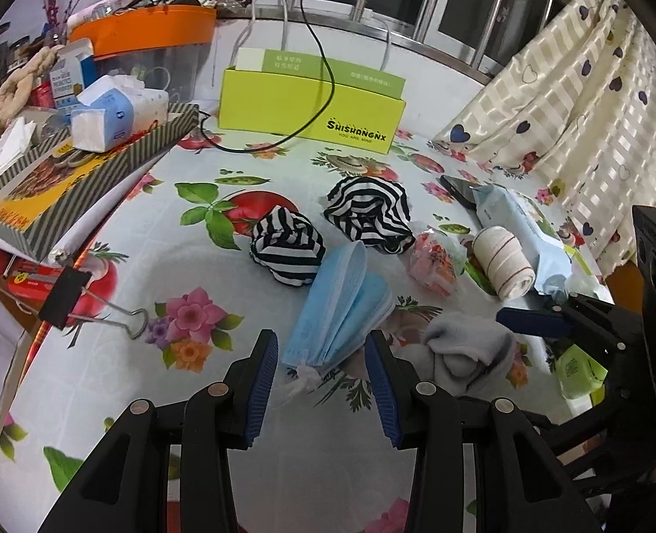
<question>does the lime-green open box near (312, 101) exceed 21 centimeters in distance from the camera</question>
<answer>yes</answer>
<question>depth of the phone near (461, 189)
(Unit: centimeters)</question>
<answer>36.0 centimeters</answer>
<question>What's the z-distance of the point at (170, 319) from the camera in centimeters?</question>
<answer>14.1 centimeters</answer>
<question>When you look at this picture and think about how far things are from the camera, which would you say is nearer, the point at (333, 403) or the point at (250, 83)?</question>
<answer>the point at (333, 403)</answer>
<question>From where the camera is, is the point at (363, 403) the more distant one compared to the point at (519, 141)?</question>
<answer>no</answer>
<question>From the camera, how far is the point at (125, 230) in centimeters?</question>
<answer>17.5 centimeters</answer>
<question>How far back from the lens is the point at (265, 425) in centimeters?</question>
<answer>11.7 centimeters</answer>
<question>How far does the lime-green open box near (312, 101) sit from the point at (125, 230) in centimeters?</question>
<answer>29.4 centimeters</answer>
